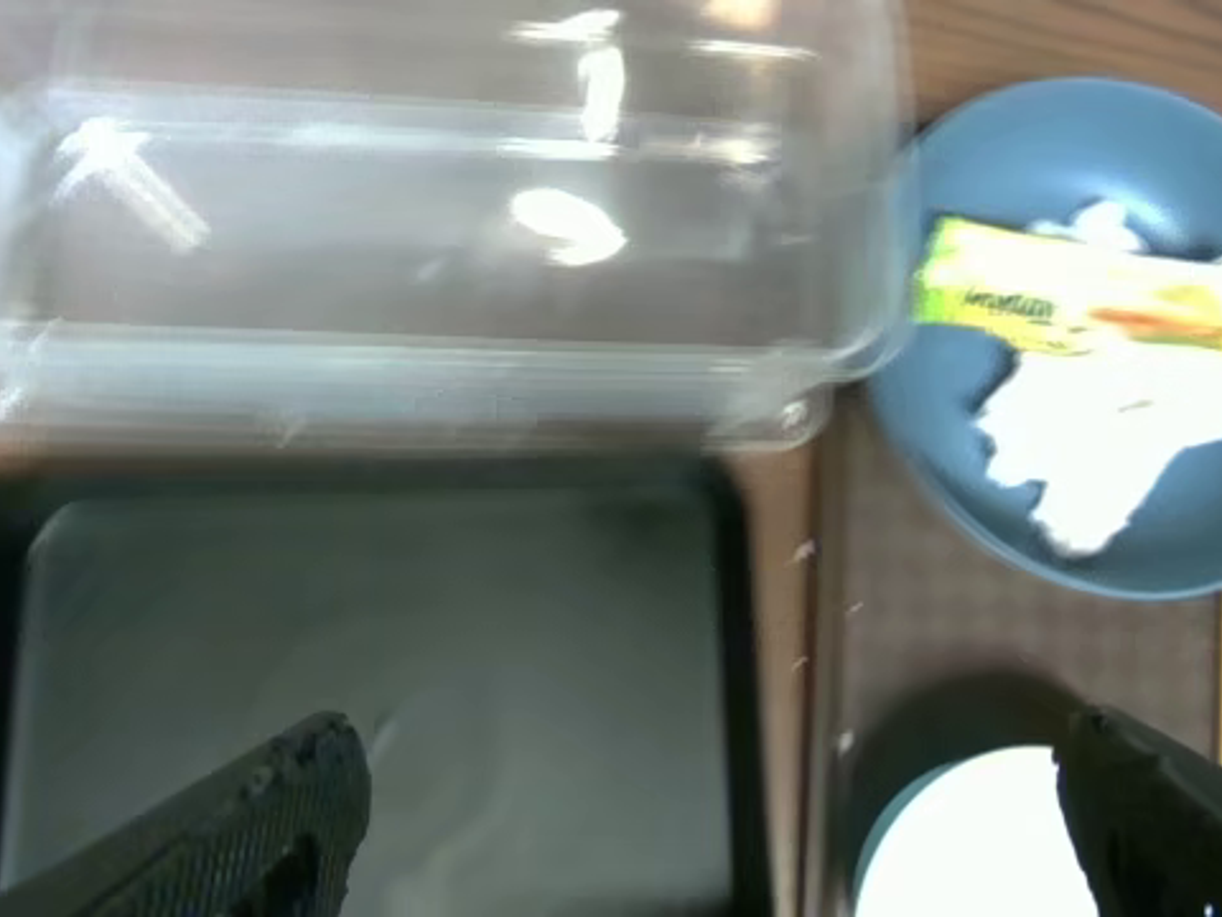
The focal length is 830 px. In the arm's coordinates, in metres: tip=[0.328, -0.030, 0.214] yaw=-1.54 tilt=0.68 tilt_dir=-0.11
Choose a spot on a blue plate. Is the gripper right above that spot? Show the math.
Blue plate: at (1060, 143)
Spot straight below the gripper: (631, 674)
Gap right in the image ≈ 0.168 m
Gap up in the image ≈ 0.215 m
Image right, in the arm's axes = (cos(yaw), sin(yaw)) = (cos(-1.54), sin(-1.54)) = (0.031, -1.000)
Image up, in the arm's axes = (-sin(yaw), cos(yaw)) = (1.000, 0.031)
Move = gap right × image right + gap up × image up = 0.168 × (0.031, -1.000) + 0.215 × (1.000, 0.031) = (0.220, -0.161) m
Goal = tip + move = (0.328, -0.030) + (0.220, -0.161) = (0.548, -0.191) m
Length of the move = √(0.220² + (-0.161)²) = 0.273 m
Lined up (within 0.02 m)? 0.273 ≥ 0.02, so no
